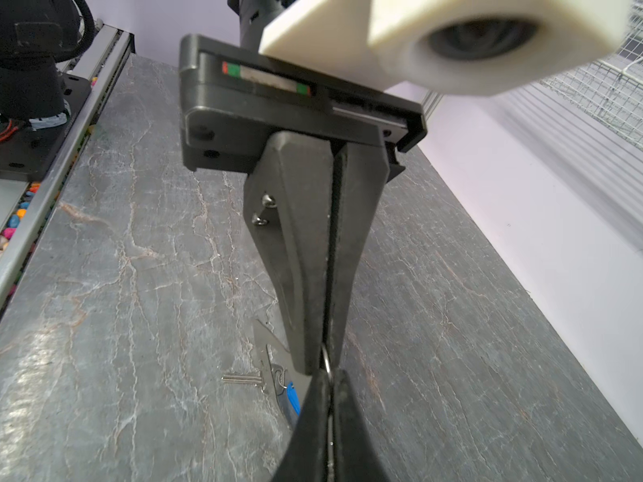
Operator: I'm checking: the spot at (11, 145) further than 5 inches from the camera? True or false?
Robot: True.
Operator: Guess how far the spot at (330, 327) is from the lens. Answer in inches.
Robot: Roughly 4.0 inches.
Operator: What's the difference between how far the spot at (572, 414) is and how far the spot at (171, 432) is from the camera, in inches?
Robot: The spot at (572, 414) is 6.3 inches farther back.
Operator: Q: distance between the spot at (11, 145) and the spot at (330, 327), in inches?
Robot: Estimated: 15.1 inches.
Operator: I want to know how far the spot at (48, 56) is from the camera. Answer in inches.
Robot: Around 10.6 inches.
